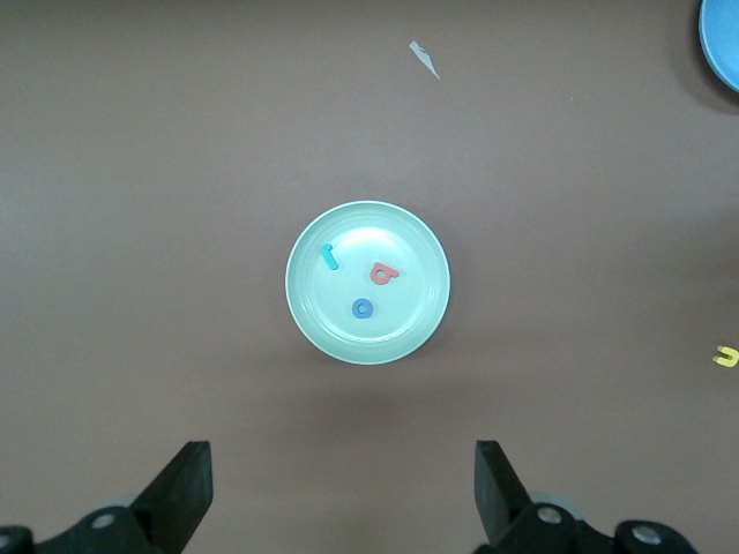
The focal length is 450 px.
- How far does the camera sit from the spot at [289, 420]?
A: 0.40 m
B: 0.58 m
- B
- Q: distance between the spot at [51, 156] and the spot at [654, 435]?
A: 0.84 m
B: 1.47 m
- A
- From the spot at [416, 442], how far is the spot at [650, 453]?
A: 0.55 m
B: 0.30 m
- B
- Can you tell how far the spot at [416, 442] is from the camera?
A: 0.25 m
B: 0.38 m
C: 0.88 m
D: 0.58 m
- D
- Please report the distance between the lens and the spot at [51, 156].
A: 0.56 m
B: 0.30 m
- A
- Distance of the spot at [631, 47] from camera < 0.32 m?
A: No
B: Yes
- A
- What's the distance to the spot at [654, 435] from the camera position?
A: 0.57 m
B: 0.36 m
C: 1.44 m
D: 0.90 m
- A
